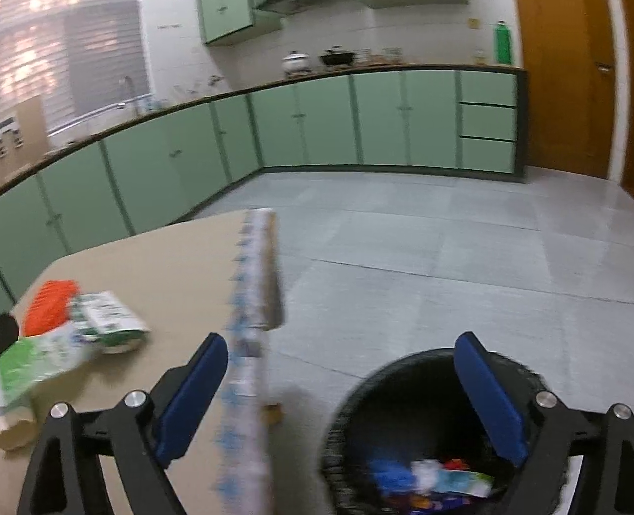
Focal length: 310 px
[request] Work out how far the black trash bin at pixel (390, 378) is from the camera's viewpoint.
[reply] 16.9 inches
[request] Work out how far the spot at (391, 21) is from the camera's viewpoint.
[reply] 72.4 inches
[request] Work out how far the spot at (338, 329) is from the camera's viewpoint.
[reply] 36.9 inches
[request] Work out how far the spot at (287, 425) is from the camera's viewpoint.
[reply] 26.6 inches
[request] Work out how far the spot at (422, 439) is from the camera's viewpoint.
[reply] 18.4 inches
